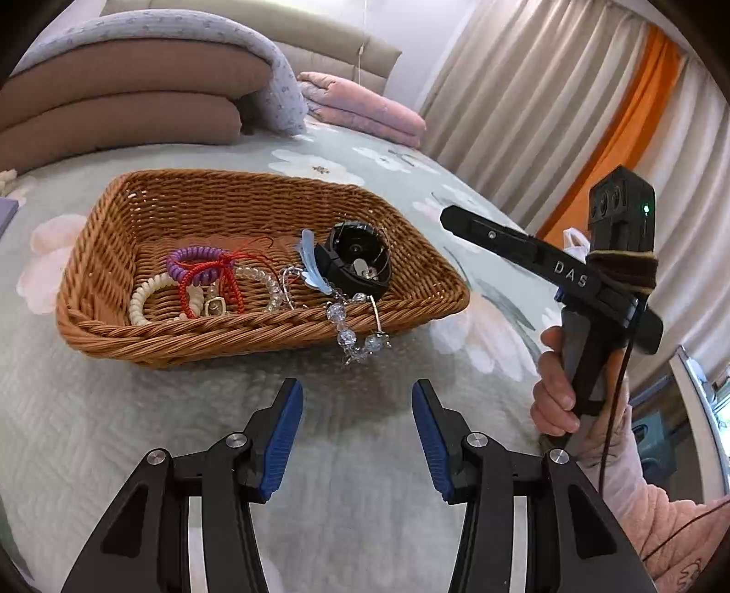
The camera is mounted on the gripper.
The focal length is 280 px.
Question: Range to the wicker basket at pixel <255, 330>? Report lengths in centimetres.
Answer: 11.9

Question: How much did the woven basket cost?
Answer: I can't tell what the basket cost from the photo.

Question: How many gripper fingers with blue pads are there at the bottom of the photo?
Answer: Two

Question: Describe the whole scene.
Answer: A brown woven basket holding bracelets, a purple coil and a round black item sits on a bed with a pale floral cover. Folded bedding is stacked at the back, and beige and orange curtains hang on the right. A hand on the right holds a black device marked DAS, and two black gripper fingers with blue pads reach in from the bottom.

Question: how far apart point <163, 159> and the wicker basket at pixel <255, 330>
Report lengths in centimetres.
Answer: 42.3

